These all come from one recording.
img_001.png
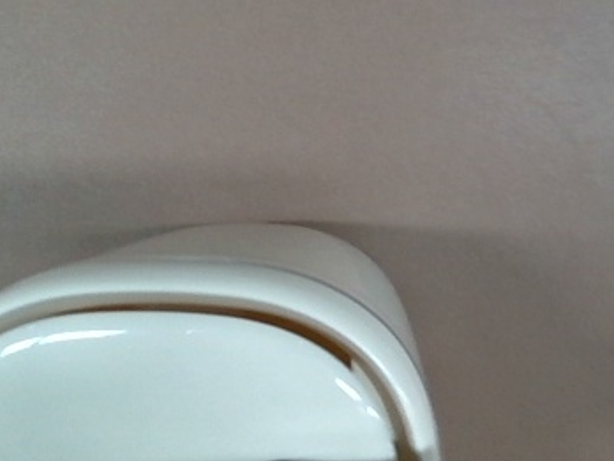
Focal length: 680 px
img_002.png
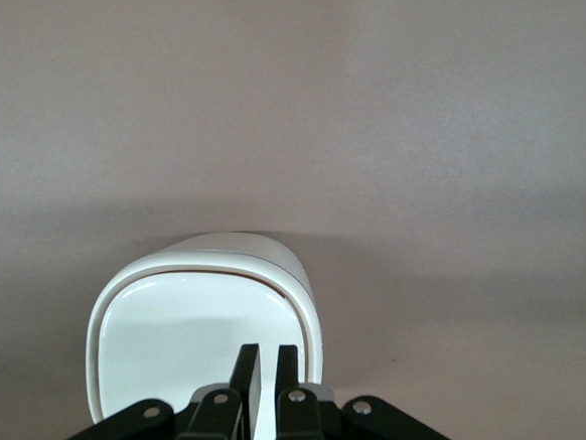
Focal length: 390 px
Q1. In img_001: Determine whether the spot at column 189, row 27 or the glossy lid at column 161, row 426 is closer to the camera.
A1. The glossy lid at column 161, row 426

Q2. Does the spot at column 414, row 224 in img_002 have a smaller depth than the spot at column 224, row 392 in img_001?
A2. Nope

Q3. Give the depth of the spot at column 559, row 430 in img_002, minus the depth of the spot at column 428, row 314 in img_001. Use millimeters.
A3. 59mm

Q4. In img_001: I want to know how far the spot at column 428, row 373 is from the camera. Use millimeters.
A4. Approx. 294mm

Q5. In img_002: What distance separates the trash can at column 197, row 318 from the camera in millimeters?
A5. Approx. 205mm

